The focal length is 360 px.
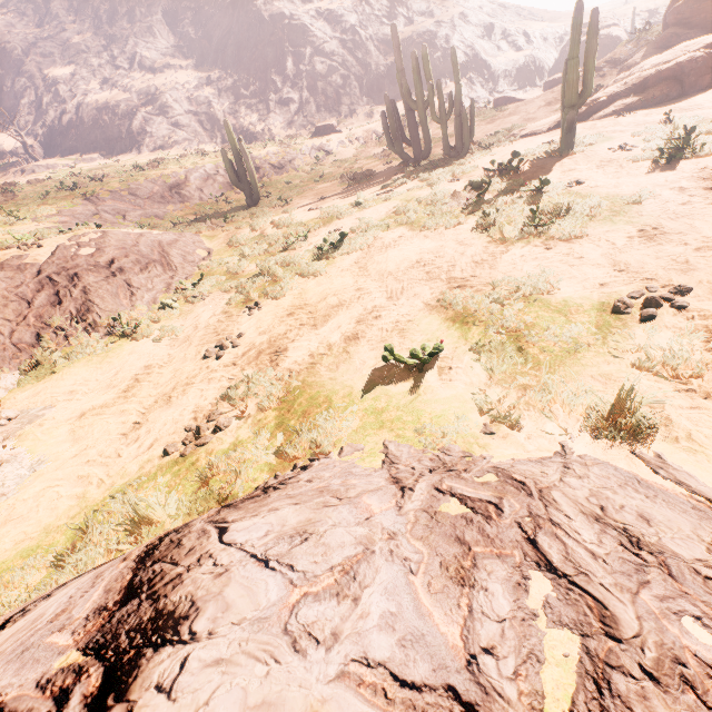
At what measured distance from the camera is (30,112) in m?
49.5

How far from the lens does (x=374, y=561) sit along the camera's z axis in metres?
1.18

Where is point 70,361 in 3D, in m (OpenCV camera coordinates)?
(-5.98, 0.10, 7.46)

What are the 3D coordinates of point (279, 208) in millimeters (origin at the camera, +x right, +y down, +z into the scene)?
(-3616, -6994, 16891)

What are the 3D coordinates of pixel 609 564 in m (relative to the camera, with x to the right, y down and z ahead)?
(0.95, 0.78, 1.33)

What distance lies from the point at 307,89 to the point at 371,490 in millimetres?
52463

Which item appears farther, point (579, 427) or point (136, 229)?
point (136, 229)

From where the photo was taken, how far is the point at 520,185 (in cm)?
964

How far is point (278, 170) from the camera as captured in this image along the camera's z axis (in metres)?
26.7

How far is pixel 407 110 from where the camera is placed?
57.6 ft

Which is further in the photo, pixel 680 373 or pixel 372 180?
pixel 372 180

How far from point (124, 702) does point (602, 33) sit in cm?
5038

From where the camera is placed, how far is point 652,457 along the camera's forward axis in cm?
240

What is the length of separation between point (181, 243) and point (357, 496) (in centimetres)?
1329

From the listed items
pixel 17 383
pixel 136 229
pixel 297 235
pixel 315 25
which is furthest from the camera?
pixel 315 25

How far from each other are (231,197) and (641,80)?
21.9 meters

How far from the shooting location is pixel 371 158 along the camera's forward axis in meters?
25.5

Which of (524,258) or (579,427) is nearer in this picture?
(579,427)

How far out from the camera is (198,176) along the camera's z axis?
24.9m

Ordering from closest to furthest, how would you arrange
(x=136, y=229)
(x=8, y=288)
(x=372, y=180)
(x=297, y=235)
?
(x=8, y=288) < (x=297, y=235) < (x=136, y=229) < (x=372, y=180)

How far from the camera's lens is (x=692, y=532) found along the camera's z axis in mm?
1636

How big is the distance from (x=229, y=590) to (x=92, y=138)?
6154cm

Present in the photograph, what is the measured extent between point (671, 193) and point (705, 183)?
64 centimetres
